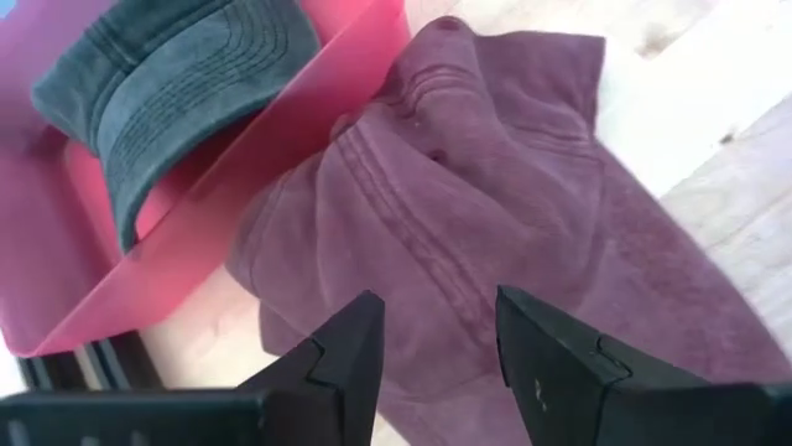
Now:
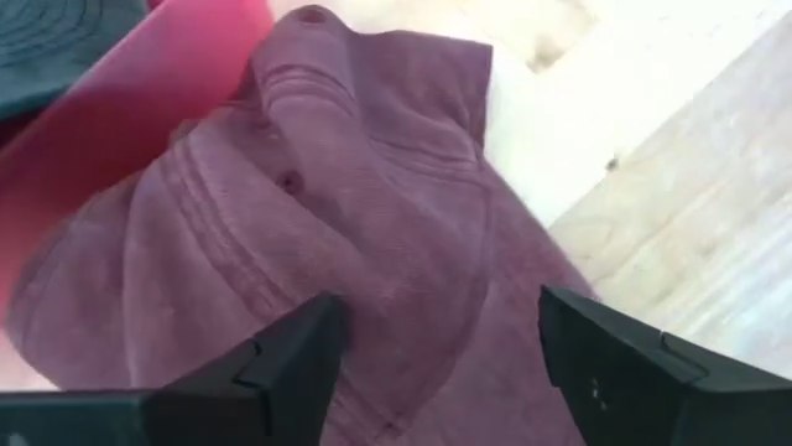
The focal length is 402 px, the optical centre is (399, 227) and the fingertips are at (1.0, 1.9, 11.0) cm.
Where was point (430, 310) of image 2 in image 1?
[560, 255]
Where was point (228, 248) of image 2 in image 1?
[393, 205]
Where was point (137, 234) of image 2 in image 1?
[324, 198]
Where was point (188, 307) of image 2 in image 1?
[364, 253]
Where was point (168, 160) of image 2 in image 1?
[344, 142]
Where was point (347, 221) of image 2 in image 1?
[489, 182]
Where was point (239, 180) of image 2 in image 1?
[401, 154]
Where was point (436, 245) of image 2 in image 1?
[562, 205]
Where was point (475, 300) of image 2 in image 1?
[596, 252]
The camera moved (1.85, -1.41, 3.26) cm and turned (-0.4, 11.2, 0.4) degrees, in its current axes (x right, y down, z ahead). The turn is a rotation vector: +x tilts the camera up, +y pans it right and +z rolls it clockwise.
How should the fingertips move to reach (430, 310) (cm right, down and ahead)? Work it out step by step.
Match in image 1: (560, 255)
Lens distortion: small
Corrected for the turn = (560, 255) rotated by (0.4, -11.2, -0.4) degrees = (475, 250)
Parallax in y = 250 - 310 = -60 px
Pixels from centre = 250 - 227 = 23 px
Depth = (focal length * move down - pixels from centre * move ahead) / parallax = (402 * (-1.41) - 23 * 3.26) / (-60) = (-566.82 - 74.98) / (-60) = -641.8 / (-60) = 10.7 cm
Right of the camera = (x - centre x) * depth / focal length = (430 - 399) * 10.7 / 402 = 0.8 cm
Down from the camera = (y - centre y) * depth / focal length = (310 - 227) * 10.7 / 402 = 2.2 cm
Offset = (right, down, depth) - fingertips = (0.8, 2.2, 10.7) - (1.0, 1.9, 11.0) = (-0.2, 0.3, -0.3) cm
Between the fingers? yes
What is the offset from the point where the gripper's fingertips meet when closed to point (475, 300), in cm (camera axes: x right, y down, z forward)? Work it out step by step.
Match in image 1: (596, 252)
Lens distortion: small
Corrected for the turn = (596, 252) rotated by (0.4, -11.2, -0.4) degrees = (506, 246)
Parallax in y = 246 - 300 = -54 px
Pixels from centre = 246 - 227 = 19 px
Depth = (focal length * move down - pixels from centre * move ahead) / parallax = (402 * (-1.41) - 19 * 3.26) / (-54) = (-566.82 - 61.94) / (-54) = -628.76 / (-54) = 11.6 cm
Right of the camera = (x - centre x) * depth / focal length = (475 - 399) * 11.6 / 402 = 2.2 cm
Down from the camera = (y - centre y) * depth / focal length = (300 - 227) * 11.6 / 402 = 2.1 cm
Offset = (right, down, depth) - fingertips = (2.2, 2.1, 11.6) - (1.0, 1.9, 11.0) = (1.2, 0.2, 0.6) cm
Between the fingers? maybe
